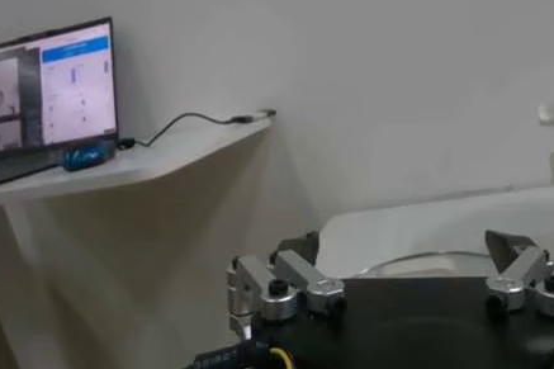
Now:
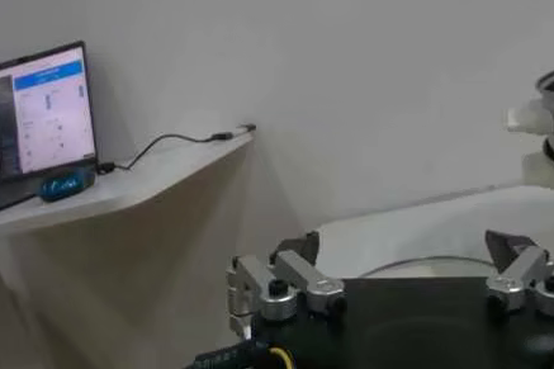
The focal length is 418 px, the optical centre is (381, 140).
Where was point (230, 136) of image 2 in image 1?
[249, 119]
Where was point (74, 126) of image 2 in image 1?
[97, 100]
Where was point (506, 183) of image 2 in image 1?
[525, 184]
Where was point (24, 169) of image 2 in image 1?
[46, 140]
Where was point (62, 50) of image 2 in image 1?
[90, 25]
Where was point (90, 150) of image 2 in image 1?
[111, 125]
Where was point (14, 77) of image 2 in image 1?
[42, 50]
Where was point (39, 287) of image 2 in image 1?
[53, 258]
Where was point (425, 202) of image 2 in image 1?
[441, 198]
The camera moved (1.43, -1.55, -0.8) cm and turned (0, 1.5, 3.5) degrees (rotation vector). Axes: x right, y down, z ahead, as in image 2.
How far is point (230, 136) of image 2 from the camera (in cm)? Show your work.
In image 1: (249, 119)
Lens distortion: small
Corrected for the turn = (249, 119) rotated by (0, -1.5, -3.5) degrees = (236, 127)
Shift in y = 127 - 136 = -9 px, too small to triangulate
Depth: about 74.4 cm
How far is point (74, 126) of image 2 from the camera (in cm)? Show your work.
In image 1: (97, 100)
Lens distortion: small
Corrected for the turn = (97, 100) rotated by (0, -1.5, -3.5) degrees = (79, 117)
Shift in y = 117 - 126 = -9 px, too small to triangulate
Depth: about 78.6 cm
